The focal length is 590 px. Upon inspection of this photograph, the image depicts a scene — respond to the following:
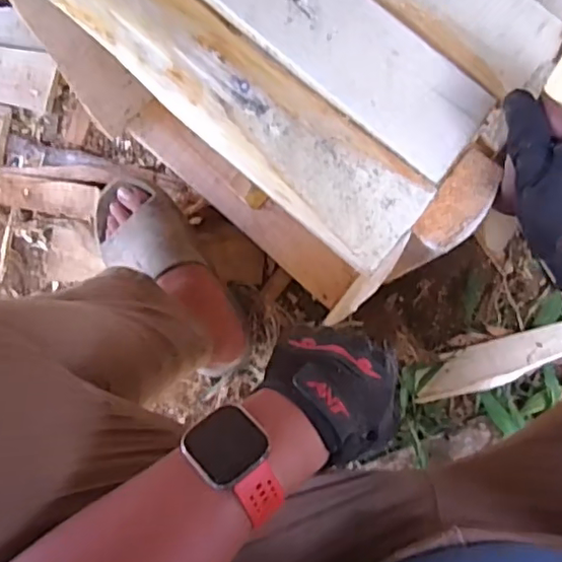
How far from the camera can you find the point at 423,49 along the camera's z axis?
0.456m

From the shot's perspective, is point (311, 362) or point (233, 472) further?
point (311, 362)

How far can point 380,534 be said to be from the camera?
416mm

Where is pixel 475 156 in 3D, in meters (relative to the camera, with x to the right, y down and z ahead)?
(0.154, -0.099, 0.445)

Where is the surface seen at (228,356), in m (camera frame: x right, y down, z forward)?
(-0.061, 0.089, 0.752)

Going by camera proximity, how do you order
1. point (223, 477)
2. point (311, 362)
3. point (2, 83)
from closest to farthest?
point (223, 477), point (311, 362), point (2, 83)

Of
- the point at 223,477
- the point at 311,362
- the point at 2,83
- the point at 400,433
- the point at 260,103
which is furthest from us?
the point at 2,83

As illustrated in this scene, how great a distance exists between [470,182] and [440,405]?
0.419 meters

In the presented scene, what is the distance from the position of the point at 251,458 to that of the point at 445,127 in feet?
0.938

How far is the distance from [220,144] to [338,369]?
0.641 feet

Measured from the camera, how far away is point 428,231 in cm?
44.3

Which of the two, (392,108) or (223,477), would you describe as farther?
(392,108)

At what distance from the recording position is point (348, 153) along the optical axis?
44.9 cm

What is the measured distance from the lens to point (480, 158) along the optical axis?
445 mm

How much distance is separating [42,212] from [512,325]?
67.5cm

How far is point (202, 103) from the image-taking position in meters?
0.459

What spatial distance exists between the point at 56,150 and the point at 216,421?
64.3 centimetres

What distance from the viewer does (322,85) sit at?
45.8 centimetres

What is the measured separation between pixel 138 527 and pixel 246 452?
6.8 cm

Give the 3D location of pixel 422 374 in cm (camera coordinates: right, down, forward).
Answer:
(18.2, 11.6, 75.2)

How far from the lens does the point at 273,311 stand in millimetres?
801

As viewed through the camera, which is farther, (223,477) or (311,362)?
(311,362)

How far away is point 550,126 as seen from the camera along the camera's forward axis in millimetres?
392
